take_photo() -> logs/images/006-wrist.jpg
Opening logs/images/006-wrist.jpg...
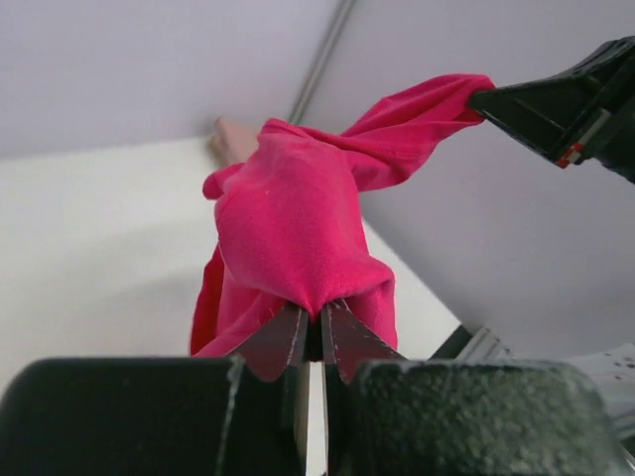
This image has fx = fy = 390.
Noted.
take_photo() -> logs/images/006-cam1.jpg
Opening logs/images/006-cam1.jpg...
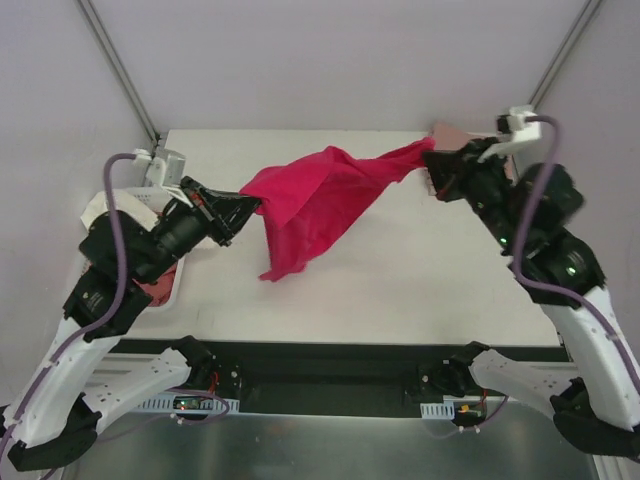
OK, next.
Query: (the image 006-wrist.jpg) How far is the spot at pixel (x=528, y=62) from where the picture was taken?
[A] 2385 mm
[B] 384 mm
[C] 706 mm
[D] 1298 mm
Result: [C]
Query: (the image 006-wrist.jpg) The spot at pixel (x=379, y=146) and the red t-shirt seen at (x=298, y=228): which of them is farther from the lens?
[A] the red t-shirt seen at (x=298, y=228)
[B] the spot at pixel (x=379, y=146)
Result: [B]
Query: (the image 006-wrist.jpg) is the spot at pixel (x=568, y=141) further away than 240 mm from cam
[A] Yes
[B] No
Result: [A]
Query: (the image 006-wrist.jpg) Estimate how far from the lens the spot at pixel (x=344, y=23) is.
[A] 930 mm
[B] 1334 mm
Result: [A]
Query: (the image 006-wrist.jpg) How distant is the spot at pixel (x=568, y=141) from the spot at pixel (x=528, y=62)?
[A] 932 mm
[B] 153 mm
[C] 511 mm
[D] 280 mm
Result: [C]
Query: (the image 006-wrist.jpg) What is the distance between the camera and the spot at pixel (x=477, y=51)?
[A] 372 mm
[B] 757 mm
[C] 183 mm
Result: [B]
